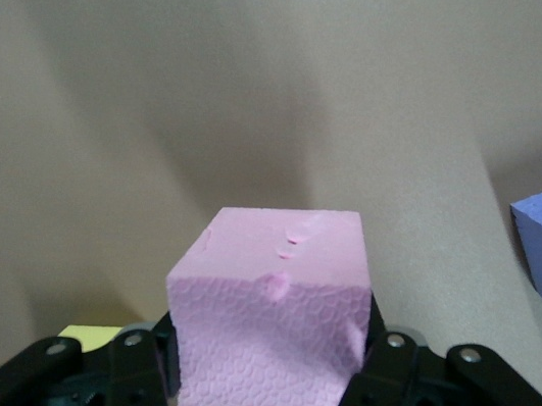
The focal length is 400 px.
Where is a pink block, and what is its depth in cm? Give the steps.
Location: (268, 291)
Endpoints: (169, 307), (370, 307)
Size in pixels = 370 - 169 = 201 px
True size ≈ 5.9 cm
Depth = focal length * true size / size in pixels = 400 * 5.9 / 201 = 11.7 cm
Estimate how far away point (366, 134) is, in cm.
23.3
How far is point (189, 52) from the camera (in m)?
0.230
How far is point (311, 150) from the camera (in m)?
0.237
